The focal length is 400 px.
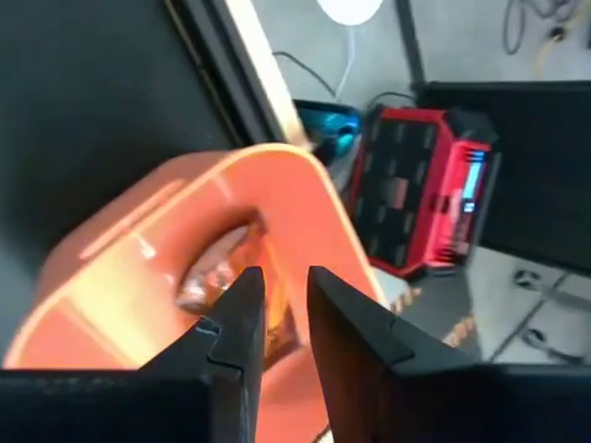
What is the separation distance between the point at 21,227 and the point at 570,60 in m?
2.570

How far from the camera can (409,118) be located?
49.10 inches

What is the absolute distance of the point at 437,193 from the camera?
3.835 feet

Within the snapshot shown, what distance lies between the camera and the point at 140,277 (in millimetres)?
221

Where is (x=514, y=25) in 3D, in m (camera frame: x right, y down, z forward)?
(0.918, -0.831, 1.775)

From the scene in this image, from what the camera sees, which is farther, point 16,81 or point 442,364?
point 16,81

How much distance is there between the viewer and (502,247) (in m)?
1.376

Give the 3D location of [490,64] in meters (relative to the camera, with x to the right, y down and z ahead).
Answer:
(0.808, -0.655, 1.745)

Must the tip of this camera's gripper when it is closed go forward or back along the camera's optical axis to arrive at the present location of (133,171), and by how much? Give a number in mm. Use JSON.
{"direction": "forward", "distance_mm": 93}

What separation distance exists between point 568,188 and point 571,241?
0.504 feet

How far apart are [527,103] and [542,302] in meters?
1.876

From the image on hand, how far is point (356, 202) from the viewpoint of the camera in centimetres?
139.6

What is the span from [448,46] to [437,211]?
768 mm

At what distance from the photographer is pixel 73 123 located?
0.181m

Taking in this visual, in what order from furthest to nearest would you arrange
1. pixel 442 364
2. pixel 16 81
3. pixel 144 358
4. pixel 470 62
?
pixel 470 62 → pixel 144 358 → pixel 16 81 → pixel 442 364

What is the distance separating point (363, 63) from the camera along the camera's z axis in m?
1.348

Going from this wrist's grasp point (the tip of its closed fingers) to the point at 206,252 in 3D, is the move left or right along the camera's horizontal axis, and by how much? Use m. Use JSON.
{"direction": "left", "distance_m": 0.052}

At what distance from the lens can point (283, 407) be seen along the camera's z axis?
28.0cm

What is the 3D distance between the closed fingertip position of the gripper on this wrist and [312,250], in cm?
11.8

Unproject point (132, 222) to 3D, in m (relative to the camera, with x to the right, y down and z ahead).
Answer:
(-0.063, 0.000, 0.150)

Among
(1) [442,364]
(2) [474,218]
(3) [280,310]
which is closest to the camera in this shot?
(1) [442,364]

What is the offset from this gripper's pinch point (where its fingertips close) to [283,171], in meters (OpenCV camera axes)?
(-0.005, -0.041, 0.075)

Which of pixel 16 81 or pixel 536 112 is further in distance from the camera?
pixel 536 112

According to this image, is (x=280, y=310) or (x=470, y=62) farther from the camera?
(x=470, y=62)

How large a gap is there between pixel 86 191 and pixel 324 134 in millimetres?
140

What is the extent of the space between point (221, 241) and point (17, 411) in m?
0.201

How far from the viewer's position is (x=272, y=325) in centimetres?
27.4
